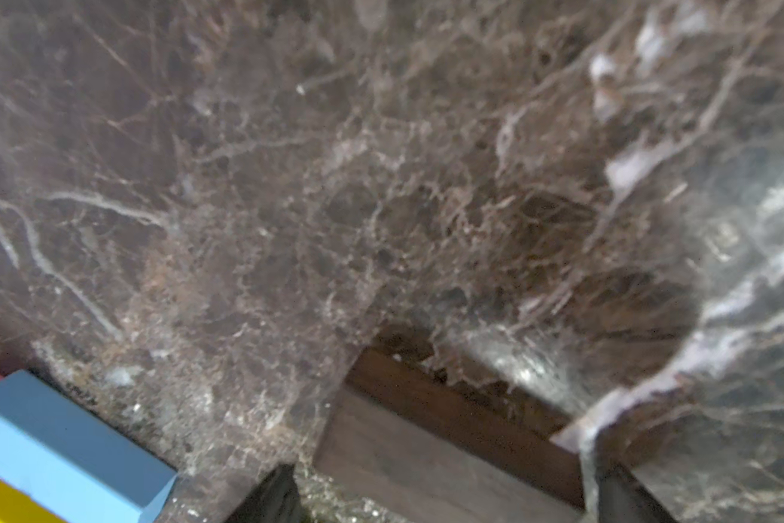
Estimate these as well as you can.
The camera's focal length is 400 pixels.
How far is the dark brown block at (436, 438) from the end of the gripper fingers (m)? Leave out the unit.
0.017
